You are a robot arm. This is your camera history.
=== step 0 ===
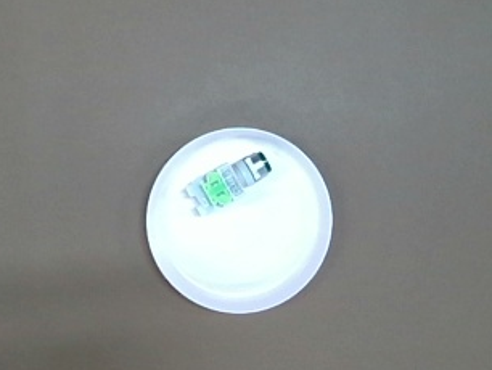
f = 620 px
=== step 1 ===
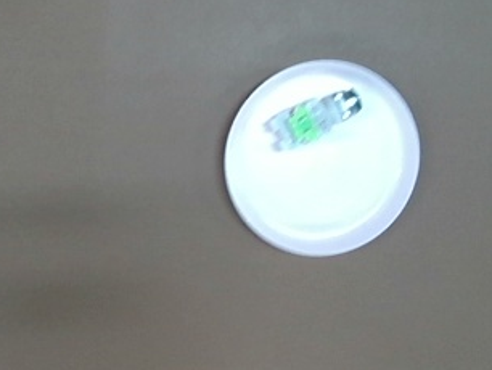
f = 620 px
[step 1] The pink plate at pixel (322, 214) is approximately 188 mm in width.
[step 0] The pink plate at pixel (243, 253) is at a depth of 631 mm.
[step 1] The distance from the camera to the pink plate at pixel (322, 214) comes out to 610 mm.
